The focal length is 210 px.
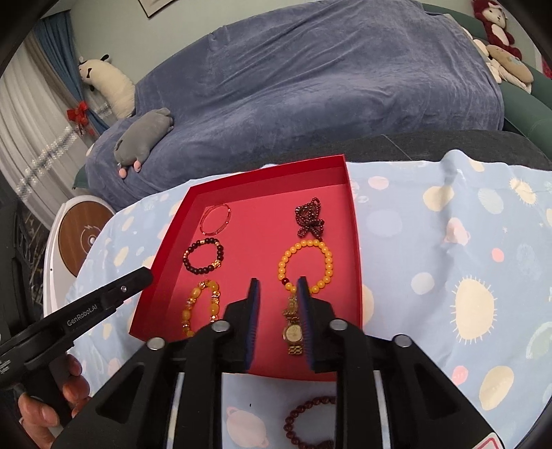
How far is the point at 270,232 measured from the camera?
270 millimetres

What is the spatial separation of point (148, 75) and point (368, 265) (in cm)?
174.9

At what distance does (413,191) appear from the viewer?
0.764 feet

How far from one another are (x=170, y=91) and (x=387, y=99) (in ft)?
4.180

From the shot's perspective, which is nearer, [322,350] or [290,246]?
[322,350]

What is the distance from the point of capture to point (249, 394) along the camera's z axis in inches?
6.14

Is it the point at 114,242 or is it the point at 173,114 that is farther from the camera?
the point at 173,114

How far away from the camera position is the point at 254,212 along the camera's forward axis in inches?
11.92

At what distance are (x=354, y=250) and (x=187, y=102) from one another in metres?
1.333

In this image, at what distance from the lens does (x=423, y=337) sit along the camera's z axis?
0.436ft

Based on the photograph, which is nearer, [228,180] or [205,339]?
[205,339]

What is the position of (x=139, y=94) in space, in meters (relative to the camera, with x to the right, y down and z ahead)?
(-1.020, -1.021, 1.094)

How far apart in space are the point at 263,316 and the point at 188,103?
4.378ft

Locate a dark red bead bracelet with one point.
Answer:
(307, 425)

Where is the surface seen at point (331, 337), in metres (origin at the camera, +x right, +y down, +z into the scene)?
(0.021, 0.041, 0.074)

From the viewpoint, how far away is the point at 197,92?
102.1 cm

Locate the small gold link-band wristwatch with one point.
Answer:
(293,328)

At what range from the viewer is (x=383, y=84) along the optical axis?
1.996ft

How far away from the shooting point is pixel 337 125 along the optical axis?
0.674 metres
